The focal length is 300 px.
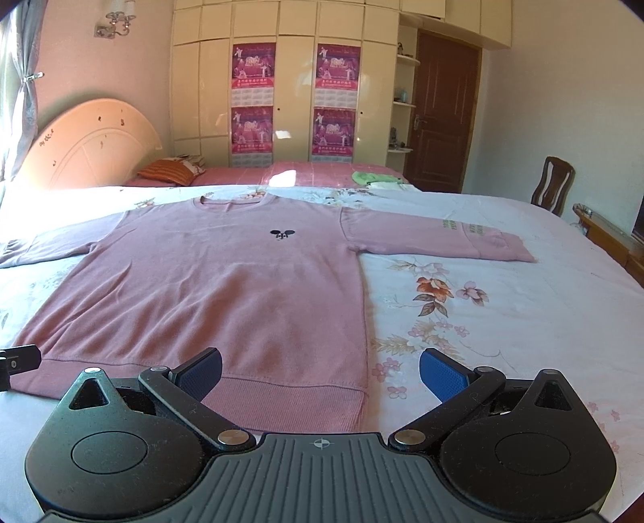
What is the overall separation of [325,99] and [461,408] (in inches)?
106.45

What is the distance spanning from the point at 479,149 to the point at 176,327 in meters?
3.597

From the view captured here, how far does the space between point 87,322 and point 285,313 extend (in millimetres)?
250

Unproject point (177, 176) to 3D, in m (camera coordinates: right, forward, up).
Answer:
(-0.940, 1.696, 0.662)

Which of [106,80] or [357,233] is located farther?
[106,80]

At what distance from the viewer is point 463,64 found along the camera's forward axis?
239.5 cm

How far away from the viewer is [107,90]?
122.0cm

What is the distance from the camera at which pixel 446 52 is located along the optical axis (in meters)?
2.320

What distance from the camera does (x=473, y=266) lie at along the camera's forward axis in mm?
434

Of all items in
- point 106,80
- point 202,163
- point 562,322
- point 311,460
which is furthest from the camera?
point 202,163

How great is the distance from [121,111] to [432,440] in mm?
2139

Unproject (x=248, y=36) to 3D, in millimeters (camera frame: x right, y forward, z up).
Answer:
(-632, 1852, 2035)

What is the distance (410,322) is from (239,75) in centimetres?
261.5

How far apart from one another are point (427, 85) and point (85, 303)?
132.13 inches

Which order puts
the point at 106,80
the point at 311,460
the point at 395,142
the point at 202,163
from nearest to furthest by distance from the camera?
1. the point at 311,460
2. the point at 106,80
3. the point at 202,163
4. the point at 395,142

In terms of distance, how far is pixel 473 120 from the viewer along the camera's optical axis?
2779mm

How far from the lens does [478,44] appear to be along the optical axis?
7.094ft

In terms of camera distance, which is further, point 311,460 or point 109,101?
point 109,101

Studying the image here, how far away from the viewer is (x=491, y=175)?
275.7cm

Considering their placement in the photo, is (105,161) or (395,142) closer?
(105,161)

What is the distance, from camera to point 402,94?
2.533 meters

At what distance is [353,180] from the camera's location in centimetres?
170.6

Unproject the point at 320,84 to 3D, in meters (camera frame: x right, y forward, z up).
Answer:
(-0.029, 2.182, 1.658)
